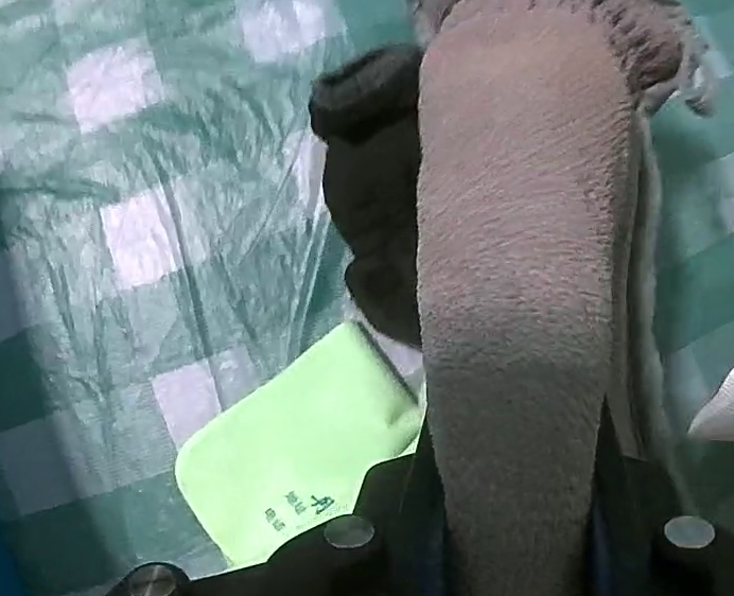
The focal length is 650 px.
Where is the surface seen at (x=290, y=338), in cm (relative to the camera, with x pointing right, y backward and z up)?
(-2.6, -21.9, -1.4)

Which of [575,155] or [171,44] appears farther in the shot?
[171,44]

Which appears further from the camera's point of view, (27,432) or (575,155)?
(27,432)

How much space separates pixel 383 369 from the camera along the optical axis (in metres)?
0.209

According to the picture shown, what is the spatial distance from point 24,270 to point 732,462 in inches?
10.77

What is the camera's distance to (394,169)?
0.189 meters

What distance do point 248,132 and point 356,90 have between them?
57mm

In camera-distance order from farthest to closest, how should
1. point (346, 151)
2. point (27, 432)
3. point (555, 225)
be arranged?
point (27, 432) → point (346, 151) → point (555, 225)

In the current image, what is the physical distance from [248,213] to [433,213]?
11.8cm

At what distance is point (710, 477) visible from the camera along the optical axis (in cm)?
21.2

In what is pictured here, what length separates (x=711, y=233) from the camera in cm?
22.2

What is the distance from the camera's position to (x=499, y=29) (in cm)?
12.7

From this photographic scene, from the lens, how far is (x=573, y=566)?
0.084 m

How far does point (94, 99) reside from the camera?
228 mm

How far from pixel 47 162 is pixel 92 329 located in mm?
66

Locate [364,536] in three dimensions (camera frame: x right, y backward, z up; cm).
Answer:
(-0.1, -8.1, -3.1)

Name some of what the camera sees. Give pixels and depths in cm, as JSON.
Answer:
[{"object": "green checked table", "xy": [92, 120], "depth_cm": 22.7}, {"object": "grey fleece slipper", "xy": [527, 247], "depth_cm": 10.4}, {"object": "black sock", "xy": [373, 183], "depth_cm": 19.3}, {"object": "lime green cloth", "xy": [294, 449], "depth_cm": 21.2}]

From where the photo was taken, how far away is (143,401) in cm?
21.7
